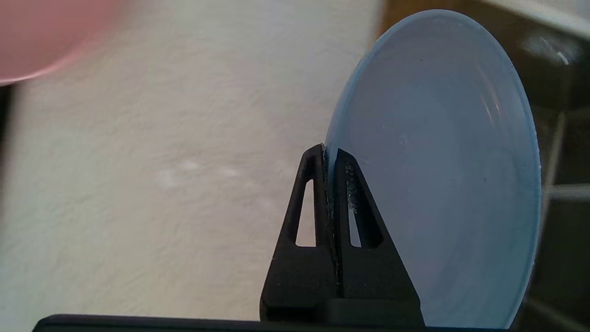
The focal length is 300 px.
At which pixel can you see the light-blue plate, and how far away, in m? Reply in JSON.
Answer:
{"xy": [437, 170], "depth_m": 0.190}

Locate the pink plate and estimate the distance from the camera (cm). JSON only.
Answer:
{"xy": [41, 37], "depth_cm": 23.2}

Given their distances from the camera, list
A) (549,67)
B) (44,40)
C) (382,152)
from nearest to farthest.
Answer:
(382,152), (44,40), (549,67)

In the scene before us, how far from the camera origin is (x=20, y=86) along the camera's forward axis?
9.27 inches

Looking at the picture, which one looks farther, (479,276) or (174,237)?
(174,237)

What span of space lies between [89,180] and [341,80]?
24.2 cm

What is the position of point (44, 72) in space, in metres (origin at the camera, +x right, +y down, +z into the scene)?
(-0.206, -0.078, 0.238)

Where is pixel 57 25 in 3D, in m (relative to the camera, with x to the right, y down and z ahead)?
(-0.191, -0.114, 0.234)

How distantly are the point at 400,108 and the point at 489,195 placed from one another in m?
0.102

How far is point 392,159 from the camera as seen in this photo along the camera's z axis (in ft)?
0.556

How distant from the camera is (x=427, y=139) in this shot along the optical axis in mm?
182

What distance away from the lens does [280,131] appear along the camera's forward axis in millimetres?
279

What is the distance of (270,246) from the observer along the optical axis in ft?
0.917

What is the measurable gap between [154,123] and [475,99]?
0.816 feet

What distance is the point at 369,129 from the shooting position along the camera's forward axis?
0.157 meters

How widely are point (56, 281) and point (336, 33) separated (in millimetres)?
334

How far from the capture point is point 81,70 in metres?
0.243

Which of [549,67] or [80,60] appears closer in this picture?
[80,60]

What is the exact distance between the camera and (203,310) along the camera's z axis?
0.273 metres
